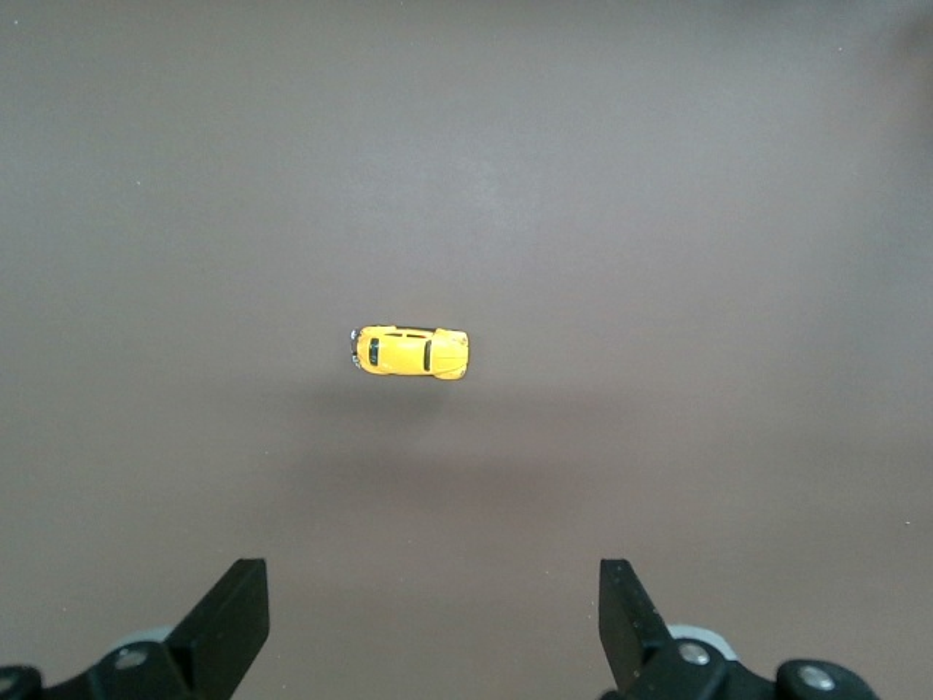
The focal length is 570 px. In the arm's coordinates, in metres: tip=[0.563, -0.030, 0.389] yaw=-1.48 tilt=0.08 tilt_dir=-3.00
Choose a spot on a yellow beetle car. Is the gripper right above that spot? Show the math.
Yellow beetle car: at (410, 350)
Spot straight below the gripper: (458, 355)
Gap right in the image ≈ -0.045 m
Gap up in the image ≈ 0.007 m
Image right, in the arm's axes = (cos(yaw), sin(yaw)) = (cos(-1.48), sin(-1.48)) = (0.091, -0.996)
Image up, in the arm's axes = (-sin(yaw), cos(yaw)) = (0.996, 0.091)
Move = gap right × image right + gap up × image up = -0.045 × (0.091, -0.996) + 0.007 × (0.996, 0.091) = (0.003, 0.045) m
Target = tip + move = (0.563, -0.030) + (0.003, 0.045) = (0.566, 0.015) m
Distance to move = √(0.003² + 0.045²) = 0.045 m
Lined up (within 0.02 m)? 0.045 ≥ 0.02, so no
